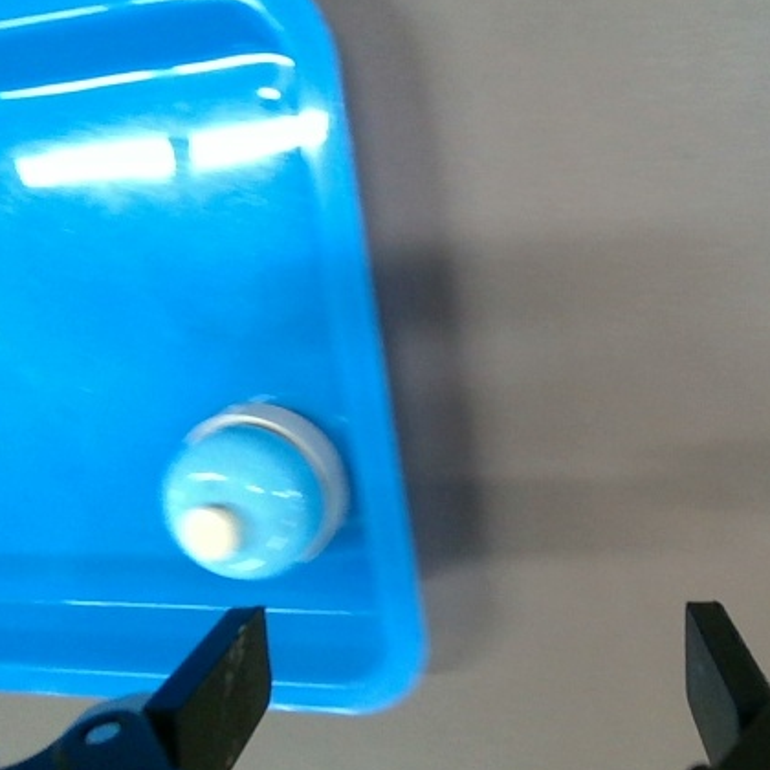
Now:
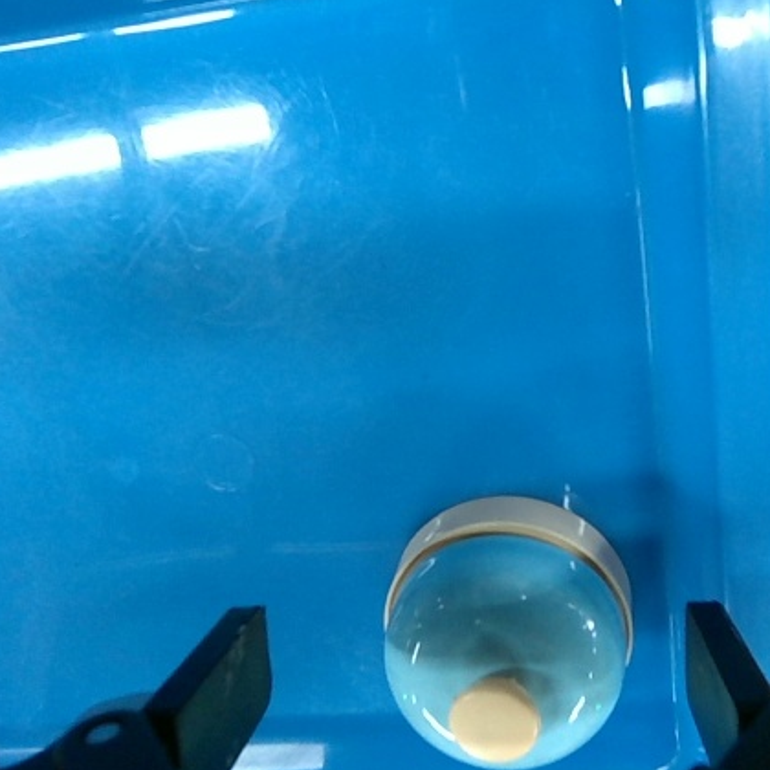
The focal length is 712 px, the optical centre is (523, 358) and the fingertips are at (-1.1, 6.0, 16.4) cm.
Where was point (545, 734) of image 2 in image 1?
[244, 548]
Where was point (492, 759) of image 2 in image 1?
[204, 557]
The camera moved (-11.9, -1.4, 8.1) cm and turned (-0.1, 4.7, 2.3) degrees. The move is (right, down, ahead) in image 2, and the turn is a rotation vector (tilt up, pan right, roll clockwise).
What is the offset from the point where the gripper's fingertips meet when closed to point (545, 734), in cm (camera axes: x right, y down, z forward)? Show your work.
In image 1: (244, 548)
Lens distortion: small
Without the rotation = (244, 548) rotated by (0.1, -4.7, -2.3) degrees = (183, 566)
Shift in x = 183 - 545 = -362 px
Pixels from centre = 183 - 523 = -340 px
Depth = (focal length · move right - pixels from centre · move ahead) / shift = (712 · (-11.9) - (-340) · 8.1) / (-362) = (-8472.8 - (-2754)) / (-362) = -5718.8 / (-362) = 15.8 cm
Right of the camera = (x - centre x) · depth / focal length = (545 - 523) · 15.8 / 712 = 0.5 cm
Down from the camera = (y - centre y) · depth / focal length = (734 - 358) · 15.8 / 712 = 8.3 cm
From the fingertips = (right, down, depth) - fingertips = (0.5, 8.3, 15.8) - (-1.1, 6.0, 16.4) = (1.6, 2.3, -0.6) cm
Is that point where the fingertips would close? no
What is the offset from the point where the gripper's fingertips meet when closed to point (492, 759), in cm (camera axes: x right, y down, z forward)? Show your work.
In image 1: (204, 557)
Lens distortion: small
Without the rotation = (204, 557) rotated by (0.1, -4.7, -2.3) degrees = (140, 578)
Shift in x = 140 - 492 = -352 px
Pixels from centre = 140 - 523 = -383 px
Depth = (focal length · move right - pixels from centre · move ahead) / shift = (712 · (-11.9) - (-383) · 8.1) / (-352) = (-8472.8 - (-3102.3)) / (-352) = -5370.5 / (-352) = 15.3 cm
Right of the camera = (x - centre x) · depth / focal length = (492 - 523) · 15.3 / 712 = -0.7 cm
Down from the camera = (y - centre y) · depth / focal length = (759 - 358) · 15.3 / 712 = 8.6 cm
From the fingertips = (right, down, depth) - fingertips = (-0.7, 8.6, 15.3) - (-1.1, 6.0, 16.4) = (0.4, 2.6, -1.1) cm
Is that point where the fingertips would close? no
